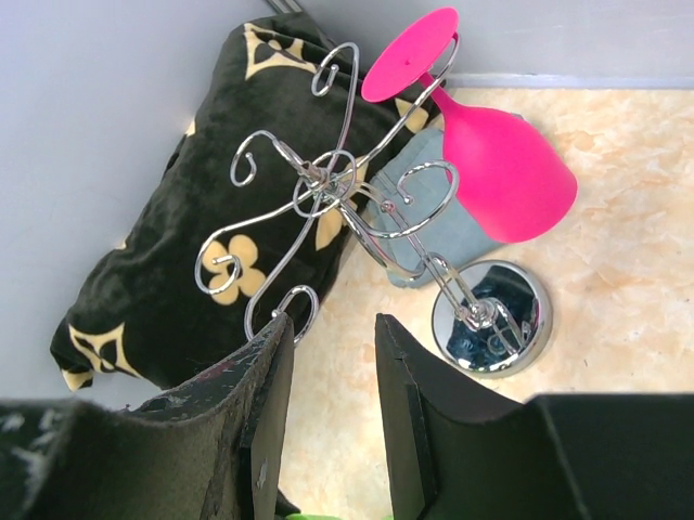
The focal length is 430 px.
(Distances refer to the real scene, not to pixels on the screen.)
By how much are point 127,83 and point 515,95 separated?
0.604 metres

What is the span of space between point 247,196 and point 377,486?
43.0 centimetres

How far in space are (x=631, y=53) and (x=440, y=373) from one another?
0.590 m

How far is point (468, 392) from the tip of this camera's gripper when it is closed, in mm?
74

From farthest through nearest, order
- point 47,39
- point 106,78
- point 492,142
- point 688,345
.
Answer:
point 106,78 > point 47,39 > point 688,345 > point 492,142

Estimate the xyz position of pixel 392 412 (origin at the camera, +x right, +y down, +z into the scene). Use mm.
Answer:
(11, 36, 103)

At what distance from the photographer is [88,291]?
0.663m

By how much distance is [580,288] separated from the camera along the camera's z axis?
474 millimetres

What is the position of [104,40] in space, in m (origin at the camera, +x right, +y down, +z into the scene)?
(-0.363, -0.334, 0.629)

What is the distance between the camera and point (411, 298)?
2.005ft

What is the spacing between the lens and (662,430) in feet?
0.108

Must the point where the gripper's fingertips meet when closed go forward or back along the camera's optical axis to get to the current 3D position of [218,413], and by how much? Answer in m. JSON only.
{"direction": "back", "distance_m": 0.083}

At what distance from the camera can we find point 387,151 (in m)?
0.694

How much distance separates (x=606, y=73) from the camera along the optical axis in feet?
1.796

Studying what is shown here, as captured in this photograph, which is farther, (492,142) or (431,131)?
(431,131)

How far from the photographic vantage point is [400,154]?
695mm

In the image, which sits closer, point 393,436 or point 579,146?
point 393,436

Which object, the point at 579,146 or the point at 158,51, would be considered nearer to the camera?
the point at 579,146

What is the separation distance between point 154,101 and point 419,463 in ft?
2.525

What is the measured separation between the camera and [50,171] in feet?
2.093

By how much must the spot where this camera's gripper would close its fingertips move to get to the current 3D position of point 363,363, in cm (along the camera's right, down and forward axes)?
(2.8, 12.5, 46.9)

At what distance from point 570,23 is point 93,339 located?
0.785 meters

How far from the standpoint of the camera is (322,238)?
676 millimetres

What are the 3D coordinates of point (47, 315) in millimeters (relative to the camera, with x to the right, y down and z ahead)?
(-496, 87, 695)

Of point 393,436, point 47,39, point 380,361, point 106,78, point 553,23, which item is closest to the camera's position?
point 393,436

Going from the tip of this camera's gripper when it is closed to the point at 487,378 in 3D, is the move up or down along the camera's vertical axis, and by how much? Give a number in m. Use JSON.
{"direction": "down", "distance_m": 0.115}

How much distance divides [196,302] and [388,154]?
15.02 inches
